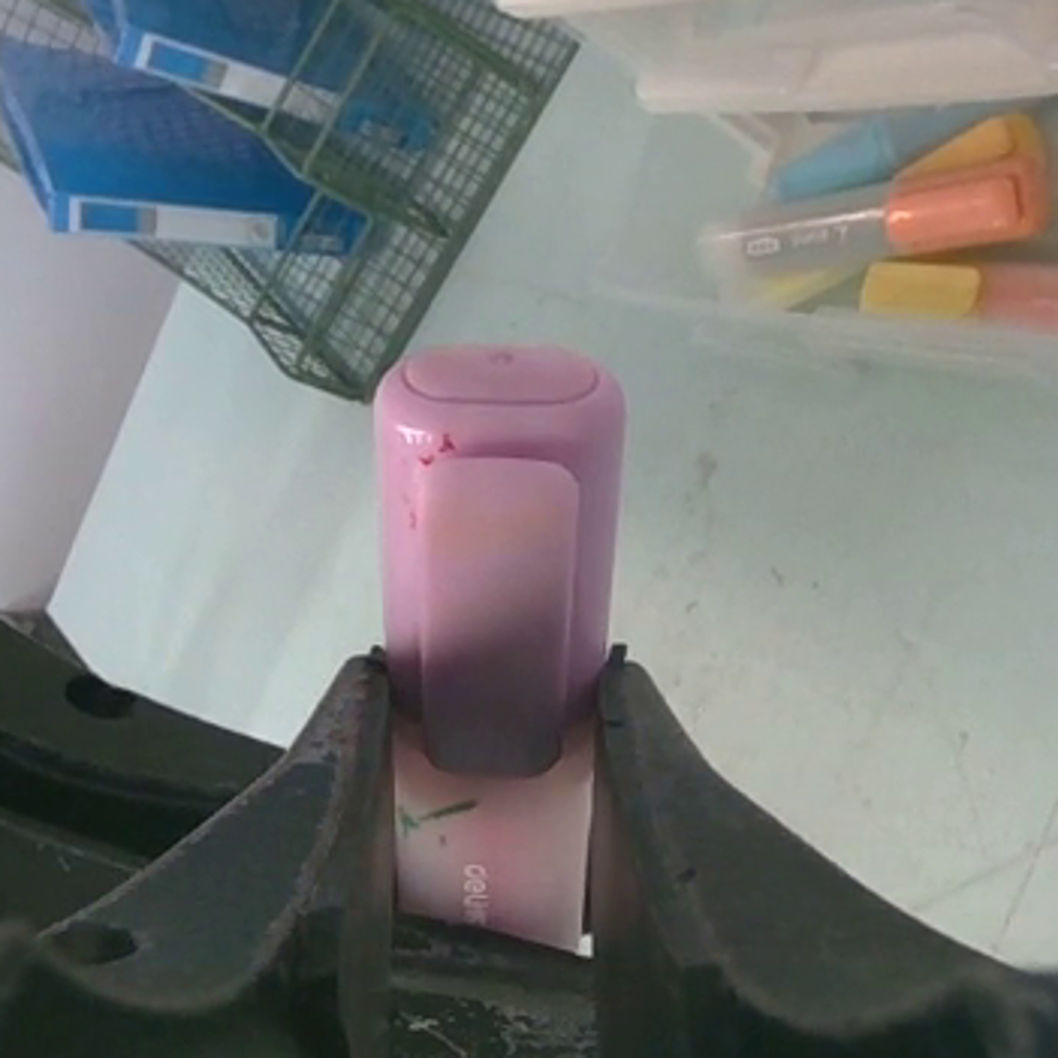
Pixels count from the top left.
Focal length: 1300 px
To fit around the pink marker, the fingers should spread 2 cm.
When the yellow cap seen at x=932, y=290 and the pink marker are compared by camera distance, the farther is the yellow cap.
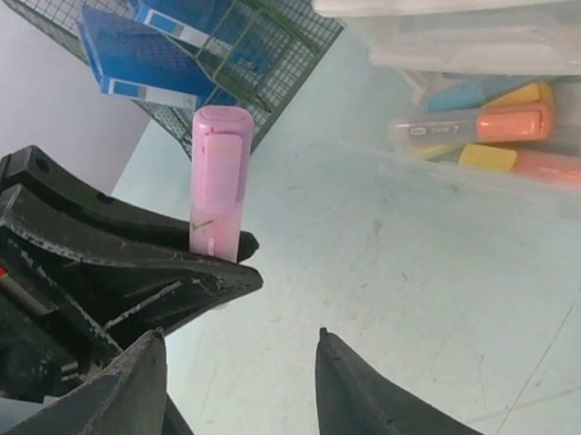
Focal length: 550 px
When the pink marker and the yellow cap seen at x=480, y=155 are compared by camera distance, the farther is the yellow cap.
